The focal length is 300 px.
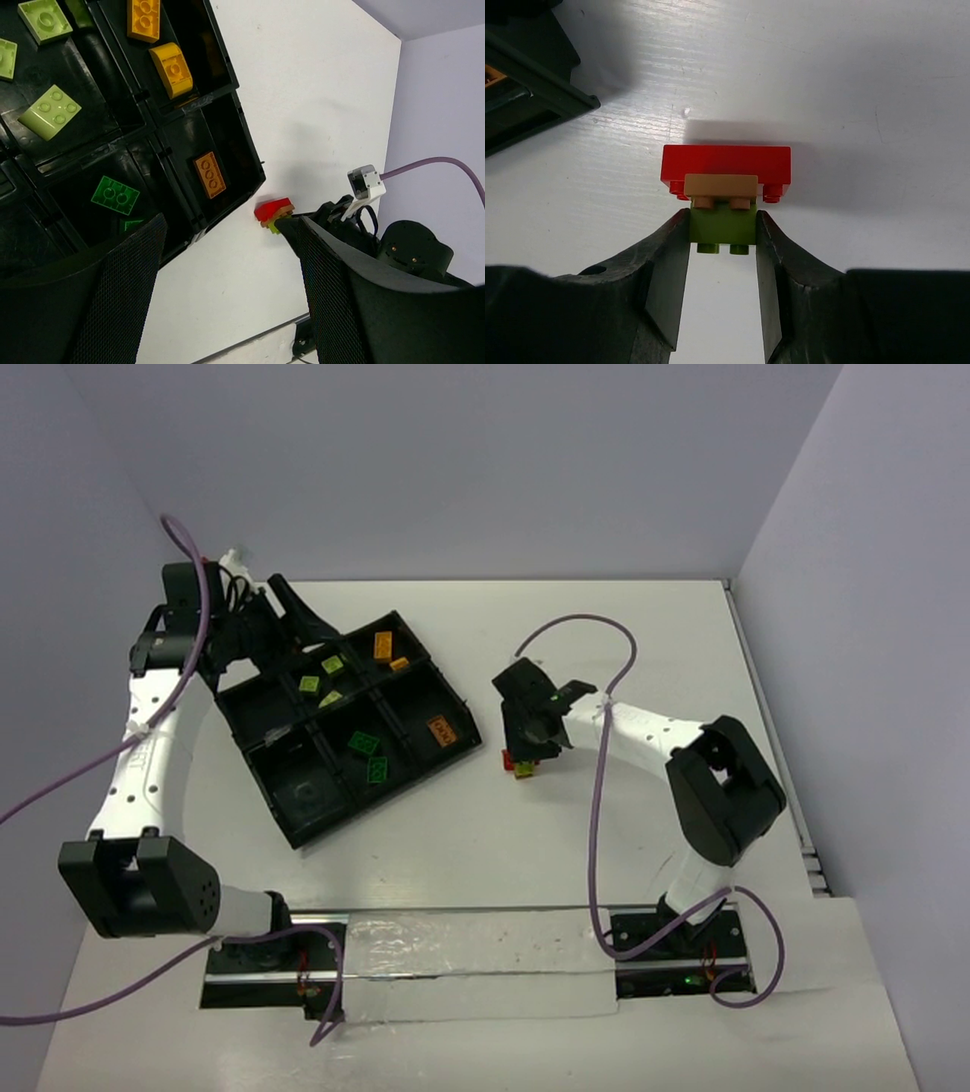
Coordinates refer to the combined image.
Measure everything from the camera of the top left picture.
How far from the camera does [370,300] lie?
2.58 inches

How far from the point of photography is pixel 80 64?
12.41 inches

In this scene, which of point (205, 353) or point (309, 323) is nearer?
point (205, 353)

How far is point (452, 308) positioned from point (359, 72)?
0.735 m

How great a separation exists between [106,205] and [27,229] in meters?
0.077

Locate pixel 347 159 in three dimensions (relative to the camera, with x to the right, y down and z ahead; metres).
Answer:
(0.249, -0.057, 0.696)

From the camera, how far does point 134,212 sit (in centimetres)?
37.8

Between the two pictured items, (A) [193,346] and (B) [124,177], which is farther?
(A) [193,346]

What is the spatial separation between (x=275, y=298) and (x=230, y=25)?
19.50 inches

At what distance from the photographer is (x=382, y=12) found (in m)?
0.685

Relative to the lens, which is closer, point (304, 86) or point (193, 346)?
point (193, 346)

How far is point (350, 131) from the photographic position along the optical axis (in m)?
0.688

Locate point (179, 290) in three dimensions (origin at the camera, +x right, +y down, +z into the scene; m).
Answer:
(-0.093, 0.159, 0.442)

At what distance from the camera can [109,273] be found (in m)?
0.090

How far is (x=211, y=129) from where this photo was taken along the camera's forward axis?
0.434 metres

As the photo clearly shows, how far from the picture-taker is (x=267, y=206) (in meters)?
0.510

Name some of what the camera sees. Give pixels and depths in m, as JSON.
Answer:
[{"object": "tray", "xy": [235, 121], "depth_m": 0.386}]

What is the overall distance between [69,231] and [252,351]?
447mm
